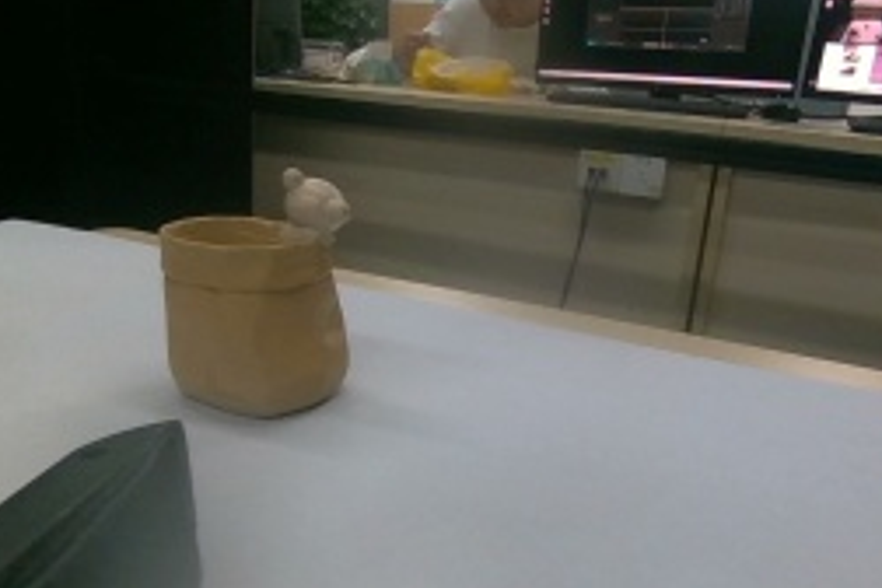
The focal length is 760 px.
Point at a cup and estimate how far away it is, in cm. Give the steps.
Position in the image: (253, 313)
Edges: (166, 295), (337, 295)
Apparent span = 337 - 166 = 171 px
Actual span ~ 7.5 cm
Depth = focal length * actual span / apparent span = 760 * 7.5 / 171 = 33.3 cm
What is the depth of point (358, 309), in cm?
49.4
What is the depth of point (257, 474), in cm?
30.3
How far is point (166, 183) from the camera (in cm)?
139.5
